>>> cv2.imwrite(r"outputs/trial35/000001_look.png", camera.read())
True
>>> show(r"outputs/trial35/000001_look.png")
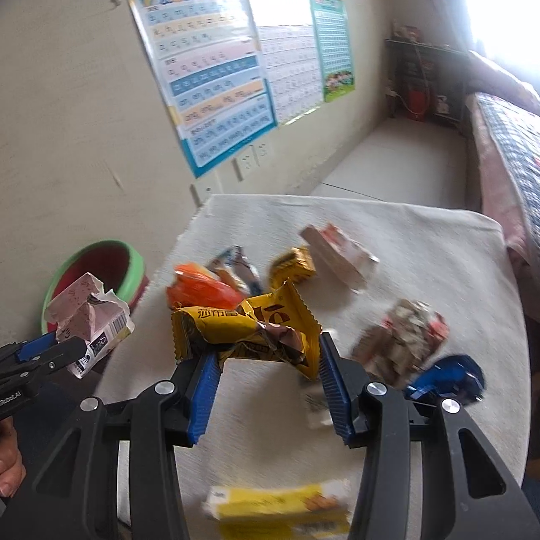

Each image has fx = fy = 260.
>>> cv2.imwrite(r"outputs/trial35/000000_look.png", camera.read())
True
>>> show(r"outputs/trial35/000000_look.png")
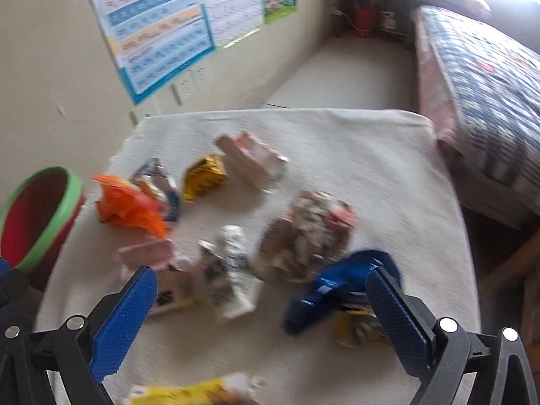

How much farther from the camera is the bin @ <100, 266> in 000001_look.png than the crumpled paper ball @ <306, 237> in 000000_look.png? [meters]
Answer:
0.242 meters
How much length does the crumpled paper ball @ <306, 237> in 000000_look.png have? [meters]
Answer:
roughly 0.105 meters
